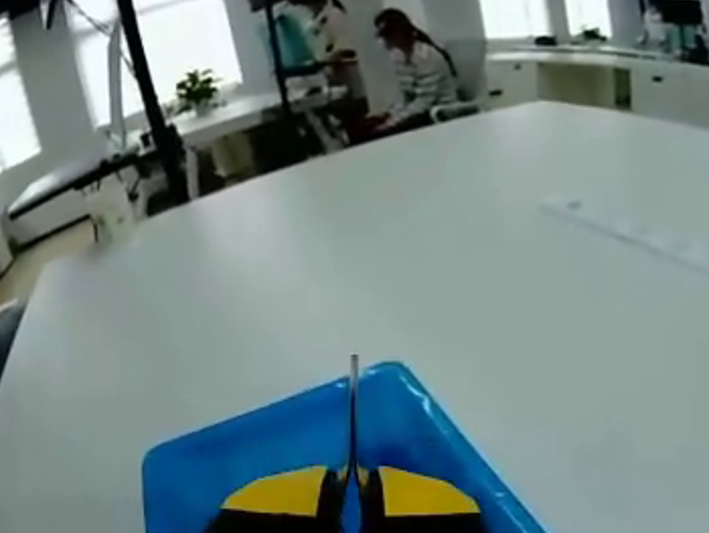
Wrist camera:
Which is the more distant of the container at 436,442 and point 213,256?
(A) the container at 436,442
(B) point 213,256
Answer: B
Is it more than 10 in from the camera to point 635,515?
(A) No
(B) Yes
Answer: A
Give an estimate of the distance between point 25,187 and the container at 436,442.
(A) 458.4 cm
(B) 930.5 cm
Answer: A
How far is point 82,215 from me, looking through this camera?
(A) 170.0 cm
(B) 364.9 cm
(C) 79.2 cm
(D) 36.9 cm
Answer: B
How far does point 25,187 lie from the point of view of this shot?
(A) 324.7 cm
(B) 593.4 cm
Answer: A
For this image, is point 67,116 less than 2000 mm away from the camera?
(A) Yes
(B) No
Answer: B
